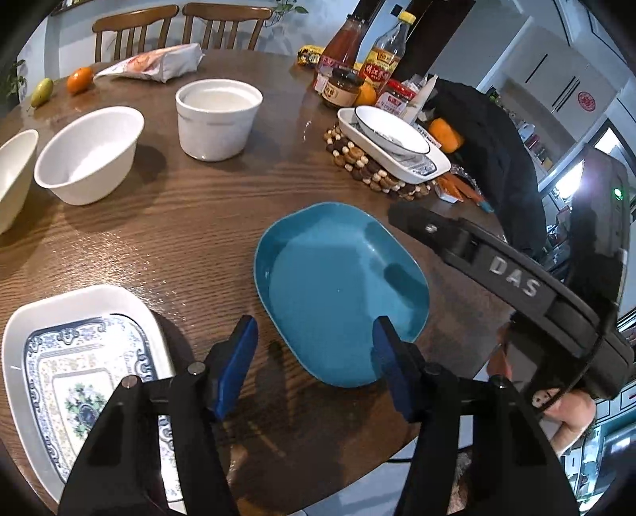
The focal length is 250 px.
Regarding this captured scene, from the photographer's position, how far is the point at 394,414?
5.82 inches

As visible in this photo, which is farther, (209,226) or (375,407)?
(209,226)

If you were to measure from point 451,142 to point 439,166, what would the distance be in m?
0.20

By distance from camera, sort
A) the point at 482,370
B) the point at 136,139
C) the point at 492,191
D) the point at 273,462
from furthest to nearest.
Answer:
the point at 492,191 > the point at 482,370 > the point at 136,139 > the point at 273,462

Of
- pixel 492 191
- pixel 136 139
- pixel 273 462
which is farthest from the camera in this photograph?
pixel 492 191

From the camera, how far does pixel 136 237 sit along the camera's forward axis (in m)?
0.14

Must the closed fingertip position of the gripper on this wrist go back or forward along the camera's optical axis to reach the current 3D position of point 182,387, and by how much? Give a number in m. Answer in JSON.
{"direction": "back", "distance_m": 0.068}

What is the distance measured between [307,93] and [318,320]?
406mm

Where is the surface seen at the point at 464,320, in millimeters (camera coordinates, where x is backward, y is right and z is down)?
(-224, 157, 67)

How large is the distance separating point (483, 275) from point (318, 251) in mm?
129

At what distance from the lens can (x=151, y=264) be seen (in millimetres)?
139

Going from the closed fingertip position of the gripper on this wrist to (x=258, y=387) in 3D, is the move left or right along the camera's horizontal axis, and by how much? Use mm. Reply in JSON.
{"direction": "left", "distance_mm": 37}

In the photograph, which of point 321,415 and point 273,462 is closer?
point 273,462

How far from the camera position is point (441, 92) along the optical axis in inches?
15.74

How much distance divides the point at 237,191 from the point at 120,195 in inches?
4.32

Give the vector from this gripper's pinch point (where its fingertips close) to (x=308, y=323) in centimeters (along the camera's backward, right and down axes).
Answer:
(-3.0, -0.7, 0.9)

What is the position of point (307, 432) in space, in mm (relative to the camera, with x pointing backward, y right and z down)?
(-124, -7, 109)

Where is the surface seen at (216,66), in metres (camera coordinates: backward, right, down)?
(-0.342, -0.207, -0.389)

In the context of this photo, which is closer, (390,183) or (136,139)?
(136,139)

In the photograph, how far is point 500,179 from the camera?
0.40 m

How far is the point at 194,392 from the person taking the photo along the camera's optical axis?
0.06 metres

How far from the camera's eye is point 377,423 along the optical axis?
0.460 feet

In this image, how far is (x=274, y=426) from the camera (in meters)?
0.12

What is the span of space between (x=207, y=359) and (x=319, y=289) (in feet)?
0.35

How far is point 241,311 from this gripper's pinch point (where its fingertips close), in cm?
5.4

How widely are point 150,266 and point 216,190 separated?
3.42 inches

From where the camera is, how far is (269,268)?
167 mm
